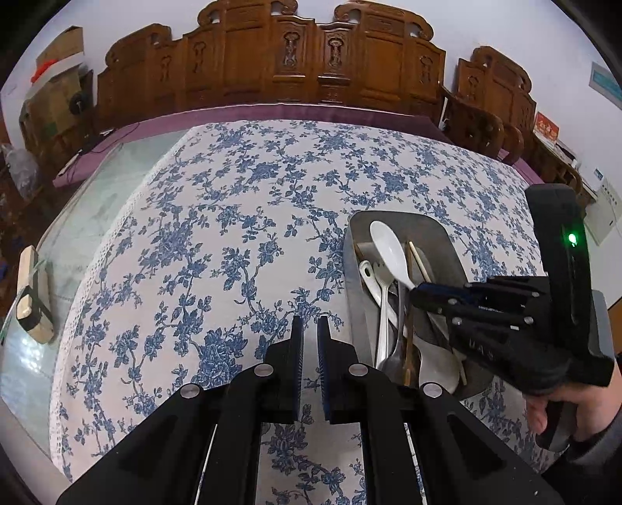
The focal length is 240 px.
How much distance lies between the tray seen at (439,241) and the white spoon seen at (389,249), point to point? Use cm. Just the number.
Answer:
9.6
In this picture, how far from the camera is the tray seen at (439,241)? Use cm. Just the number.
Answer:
26.1
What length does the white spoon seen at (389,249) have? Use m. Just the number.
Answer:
0.073
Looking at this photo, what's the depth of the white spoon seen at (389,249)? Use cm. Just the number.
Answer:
21.6
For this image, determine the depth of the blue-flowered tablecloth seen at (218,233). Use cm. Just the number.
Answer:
29.7
